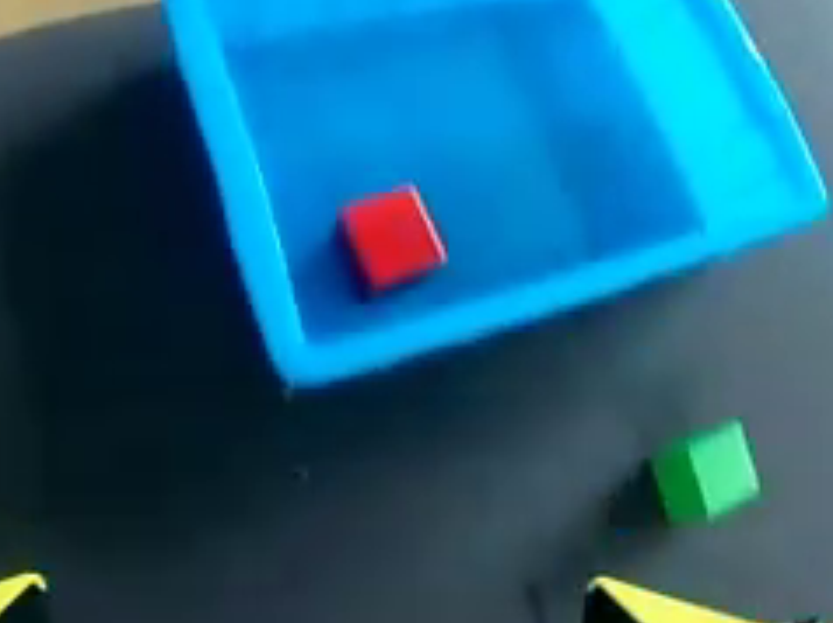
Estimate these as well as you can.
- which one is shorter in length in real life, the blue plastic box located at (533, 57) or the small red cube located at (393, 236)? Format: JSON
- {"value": "small red cube"}
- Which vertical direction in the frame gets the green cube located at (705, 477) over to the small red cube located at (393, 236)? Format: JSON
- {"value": "up"}
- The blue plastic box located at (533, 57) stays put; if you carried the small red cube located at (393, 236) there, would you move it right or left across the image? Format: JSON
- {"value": "right"}
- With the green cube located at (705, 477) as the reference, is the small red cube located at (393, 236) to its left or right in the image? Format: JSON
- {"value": "left"}
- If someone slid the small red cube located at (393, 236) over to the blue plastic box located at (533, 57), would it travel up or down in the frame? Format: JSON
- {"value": "up"}
